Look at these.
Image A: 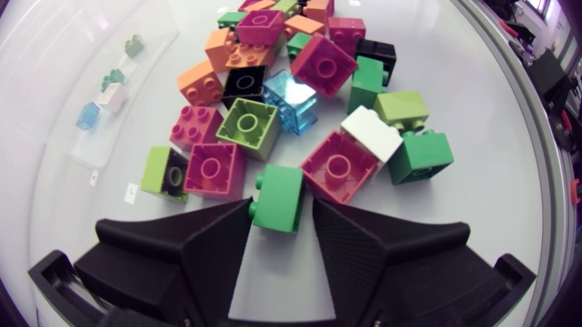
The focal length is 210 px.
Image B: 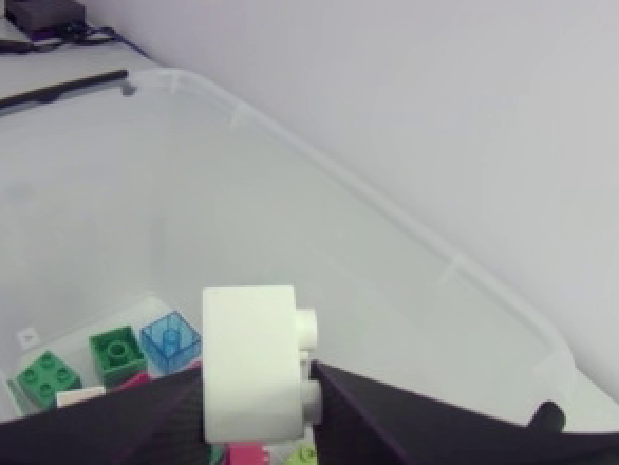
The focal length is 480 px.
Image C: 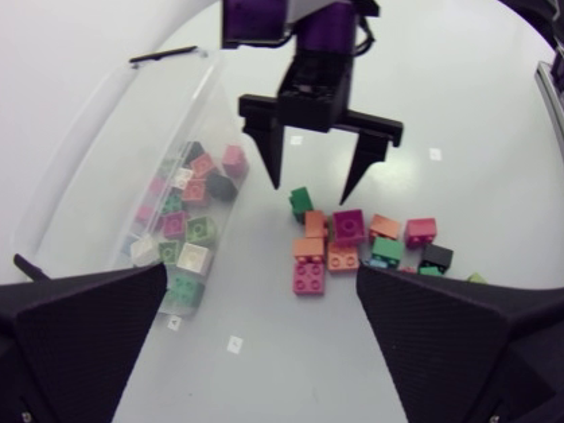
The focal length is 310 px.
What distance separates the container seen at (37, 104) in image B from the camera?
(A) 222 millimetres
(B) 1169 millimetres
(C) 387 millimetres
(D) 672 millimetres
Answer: (A)
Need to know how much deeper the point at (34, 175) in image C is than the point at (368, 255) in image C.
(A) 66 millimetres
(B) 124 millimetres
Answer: (B)
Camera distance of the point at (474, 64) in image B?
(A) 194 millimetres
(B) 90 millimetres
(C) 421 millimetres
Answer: (C)
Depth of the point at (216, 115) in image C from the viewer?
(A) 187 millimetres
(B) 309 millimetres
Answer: (B)
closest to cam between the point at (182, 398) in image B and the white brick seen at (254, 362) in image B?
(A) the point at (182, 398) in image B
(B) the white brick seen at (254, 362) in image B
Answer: (A)
